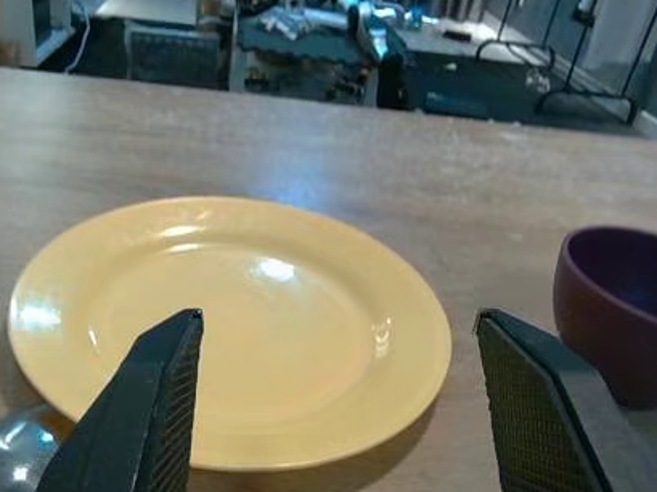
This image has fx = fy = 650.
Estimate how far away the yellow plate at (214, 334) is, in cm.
29.4
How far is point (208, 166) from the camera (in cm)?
48.9
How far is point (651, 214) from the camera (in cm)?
50.8
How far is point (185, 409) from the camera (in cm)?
9.1
